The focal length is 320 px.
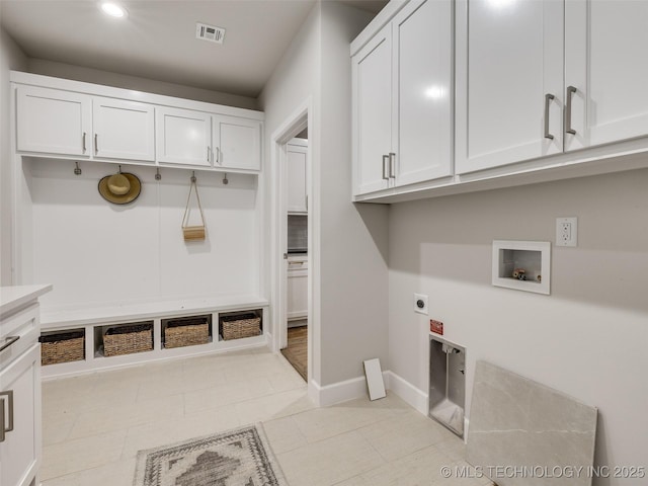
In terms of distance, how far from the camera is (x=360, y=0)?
7.02 ft

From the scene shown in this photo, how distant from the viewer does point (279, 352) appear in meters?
3.11

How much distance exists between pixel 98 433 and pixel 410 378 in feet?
6.40

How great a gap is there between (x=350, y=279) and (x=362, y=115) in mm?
1100

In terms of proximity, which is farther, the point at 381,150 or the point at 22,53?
the point at 22,53

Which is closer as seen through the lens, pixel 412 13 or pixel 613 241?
pixel 613 241

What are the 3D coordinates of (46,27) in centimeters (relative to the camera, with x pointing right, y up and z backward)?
(-212, 164, -244)

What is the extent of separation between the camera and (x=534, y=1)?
1.11 meters

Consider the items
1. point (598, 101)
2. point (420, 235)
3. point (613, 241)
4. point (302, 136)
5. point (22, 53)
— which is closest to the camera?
point (598, 101)

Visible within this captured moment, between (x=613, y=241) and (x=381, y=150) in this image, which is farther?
(x=381, y=150)

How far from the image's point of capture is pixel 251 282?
3.66 meters

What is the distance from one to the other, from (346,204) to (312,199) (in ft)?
0.79

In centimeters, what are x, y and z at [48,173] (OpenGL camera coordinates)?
(-247, 62, -286)

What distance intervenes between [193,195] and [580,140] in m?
3.25

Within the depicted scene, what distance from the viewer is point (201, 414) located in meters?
2.08

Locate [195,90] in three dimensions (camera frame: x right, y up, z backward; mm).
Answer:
(-1375, 1636, -3436)

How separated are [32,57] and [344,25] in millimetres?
2800

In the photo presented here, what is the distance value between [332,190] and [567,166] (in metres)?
1.34

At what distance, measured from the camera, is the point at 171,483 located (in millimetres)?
1514

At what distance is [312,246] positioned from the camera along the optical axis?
226cm

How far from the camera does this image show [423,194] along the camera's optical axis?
181 centimetres

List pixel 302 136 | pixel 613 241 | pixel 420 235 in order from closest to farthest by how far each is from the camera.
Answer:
pixel 613 241 < pixel 420 235 < pixel 302 136

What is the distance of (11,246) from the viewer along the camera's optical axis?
2.54 meters
